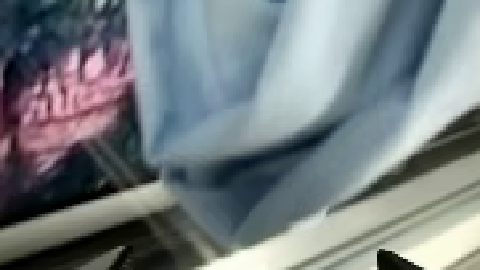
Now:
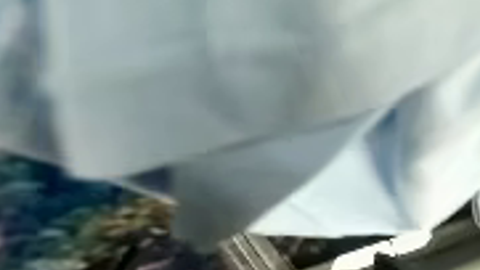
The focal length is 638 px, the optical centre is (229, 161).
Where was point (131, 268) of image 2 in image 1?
on the gripper
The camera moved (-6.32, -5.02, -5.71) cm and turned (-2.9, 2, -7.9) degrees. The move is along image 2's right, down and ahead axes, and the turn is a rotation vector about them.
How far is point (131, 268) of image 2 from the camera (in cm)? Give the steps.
Match in image 1: it moves with the camera, so can't triangulate
Depth by eye ≈ 13.9 cm
